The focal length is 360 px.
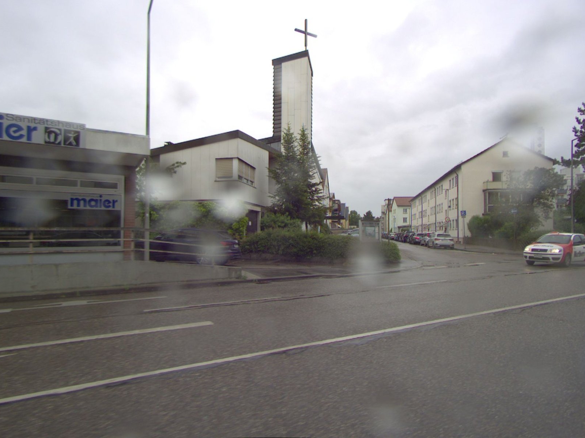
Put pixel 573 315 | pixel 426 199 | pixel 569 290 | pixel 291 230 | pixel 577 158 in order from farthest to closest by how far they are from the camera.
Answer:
1. pixel 426 199
2. pixel 577 158
3. pixel 291 230
4. pixel 569 290
5. pixel 573 315

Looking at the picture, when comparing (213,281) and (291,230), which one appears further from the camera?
(291,230)

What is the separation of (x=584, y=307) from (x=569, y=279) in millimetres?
4497

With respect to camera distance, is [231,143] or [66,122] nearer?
[66,122]

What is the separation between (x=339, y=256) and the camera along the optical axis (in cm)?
1733

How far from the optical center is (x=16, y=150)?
9578 mm

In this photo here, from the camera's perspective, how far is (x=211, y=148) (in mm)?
22449

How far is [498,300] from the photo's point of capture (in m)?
7.43

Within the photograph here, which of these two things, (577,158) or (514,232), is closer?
(514,232)

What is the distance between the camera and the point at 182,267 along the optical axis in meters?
10.6

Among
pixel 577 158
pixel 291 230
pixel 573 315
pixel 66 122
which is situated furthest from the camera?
pixel 577 158

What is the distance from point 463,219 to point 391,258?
29475 millimetres

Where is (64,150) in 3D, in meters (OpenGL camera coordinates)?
(-6.45, 1.85, -9.87)

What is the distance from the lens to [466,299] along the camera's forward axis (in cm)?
750

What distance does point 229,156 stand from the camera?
880 inches

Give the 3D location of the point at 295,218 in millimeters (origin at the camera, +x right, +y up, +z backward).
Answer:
(166, 34, -22487)

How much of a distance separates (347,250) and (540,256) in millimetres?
8888

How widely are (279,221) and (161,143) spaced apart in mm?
9096

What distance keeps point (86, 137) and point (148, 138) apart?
160 centimetres

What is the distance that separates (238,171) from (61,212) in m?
10.8

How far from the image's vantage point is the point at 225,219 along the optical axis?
1892 centimetres

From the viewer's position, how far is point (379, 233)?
60.7ft

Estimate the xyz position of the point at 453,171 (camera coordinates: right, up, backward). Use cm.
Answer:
(2010, 579, -4619)
